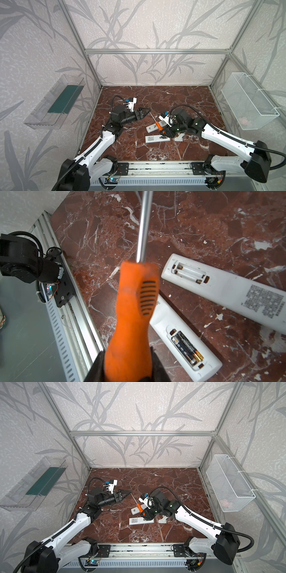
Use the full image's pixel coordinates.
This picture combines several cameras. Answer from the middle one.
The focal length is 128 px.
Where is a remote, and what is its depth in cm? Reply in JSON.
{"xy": [161, 315], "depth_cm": 23.0}
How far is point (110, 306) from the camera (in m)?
0.303
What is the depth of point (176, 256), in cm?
23.8
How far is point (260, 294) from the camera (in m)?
0.178
